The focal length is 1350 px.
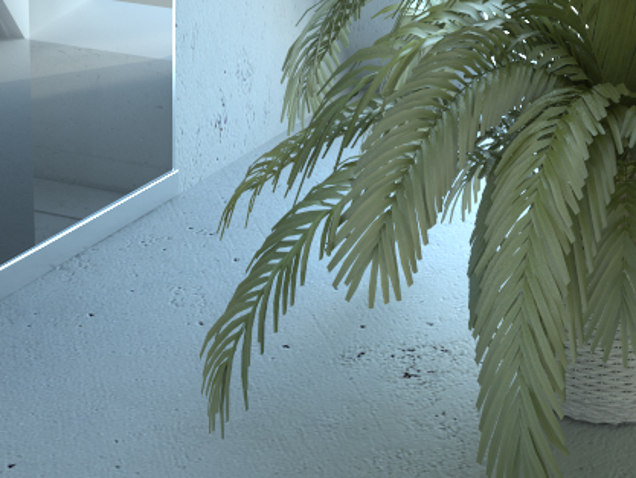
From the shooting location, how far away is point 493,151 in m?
1.86

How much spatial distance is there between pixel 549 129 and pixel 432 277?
89 centimetres

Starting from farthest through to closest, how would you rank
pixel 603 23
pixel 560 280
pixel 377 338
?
pixel 377 338, pixel 603 23, pixel 560 280

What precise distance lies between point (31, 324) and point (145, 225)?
0.48m

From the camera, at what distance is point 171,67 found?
9.12 feet

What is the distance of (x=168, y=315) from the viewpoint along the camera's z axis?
234 cm

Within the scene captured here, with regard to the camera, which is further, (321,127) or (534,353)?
(321,127)

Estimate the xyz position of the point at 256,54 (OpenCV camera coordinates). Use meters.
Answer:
(-0.14, -0.43, 3.13)

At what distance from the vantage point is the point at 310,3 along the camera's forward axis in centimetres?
336

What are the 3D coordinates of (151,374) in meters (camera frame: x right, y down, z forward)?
(-0.25, 0.21, 2.14)

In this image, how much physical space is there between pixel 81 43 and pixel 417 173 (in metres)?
1.01

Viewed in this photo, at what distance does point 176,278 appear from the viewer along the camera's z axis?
2490 millimetres

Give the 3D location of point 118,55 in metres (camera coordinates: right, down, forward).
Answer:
(-0.38, -0.35, 2.58)

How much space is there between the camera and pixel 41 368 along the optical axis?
84.8 inches

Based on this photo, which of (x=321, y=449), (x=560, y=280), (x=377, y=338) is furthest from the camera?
(x=377, y=338)

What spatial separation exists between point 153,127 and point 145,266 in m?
0.35

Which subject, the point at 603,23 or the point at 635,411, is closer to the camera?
the point at 603,23

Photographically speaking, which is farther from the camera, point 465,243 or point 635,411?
point 465,243

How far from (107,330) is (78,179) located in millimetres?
376

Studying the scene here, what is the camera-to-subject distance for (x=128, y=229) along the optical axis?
2707 mm

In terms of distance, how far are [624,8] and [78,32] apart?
42.4 inches

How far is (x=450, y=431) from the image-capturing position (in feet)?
6.54

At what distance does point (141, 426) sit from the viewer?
6.54 ft
